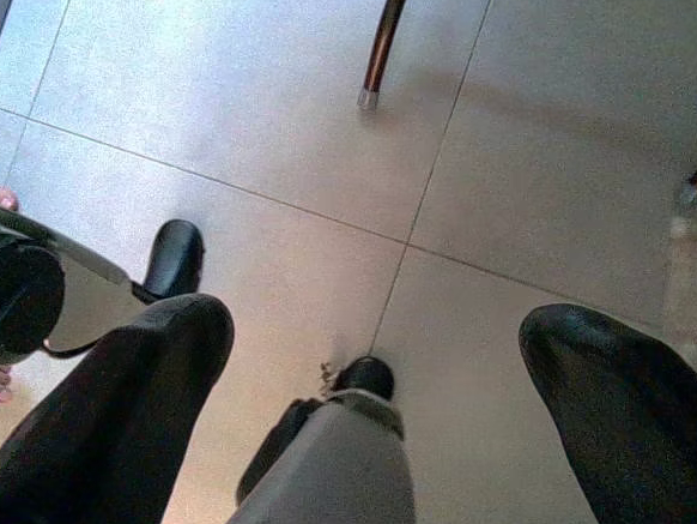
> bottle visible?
no
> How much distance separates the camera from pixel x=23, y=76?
66.5 cm
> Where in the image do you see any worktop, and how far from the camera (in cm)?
not visible
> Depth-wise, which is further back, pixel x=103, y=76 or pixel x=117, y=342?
pixel x=103, y=76
